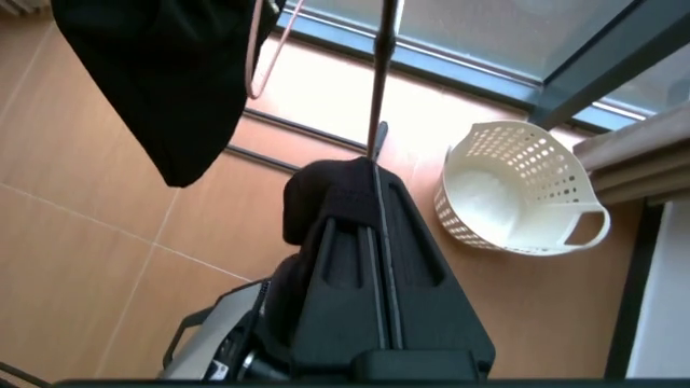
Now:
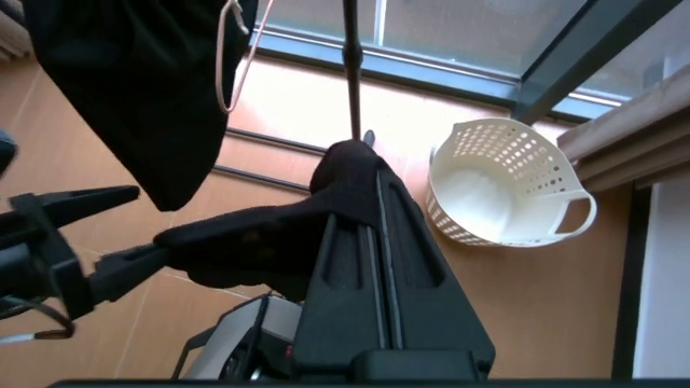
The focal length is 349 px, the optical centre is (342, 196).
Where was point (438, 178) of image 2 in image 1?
[450, 176]
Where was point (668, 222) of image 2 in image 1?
[678, 242]
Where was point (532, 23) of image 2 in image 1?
[563, 25]
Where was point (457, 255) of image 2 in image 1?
[461, 256]
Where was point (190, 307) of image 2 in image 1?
[188, 284]
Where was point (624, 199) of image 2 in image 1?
[635, 214]
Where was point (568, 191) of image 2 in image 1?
[582, 202]
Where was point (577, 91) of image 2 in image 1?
[601, 100]
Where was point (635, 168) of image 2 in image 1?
[652, 185]
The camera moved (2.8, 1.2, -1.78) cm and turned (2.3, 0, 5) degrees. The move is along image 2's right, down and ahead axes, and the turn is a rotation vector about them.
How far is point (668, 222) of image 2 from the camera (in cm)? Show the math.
Match in image 1: (678, 242)
Lens distortion: too large to triangulate
Estimated depth ≈ 109.3 cm
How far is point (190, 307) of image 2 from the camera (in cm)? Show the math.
Match in image 1: (188, 284)
Lens distortion: small
Corrected for the turn = (188, 284) rotated by (-2.3, 0, -5) degrees = (195, 312)
Shift in x = 195 − 190 = 5 px, too small to triangulate
Estimated depth ≈ 127.9 cm
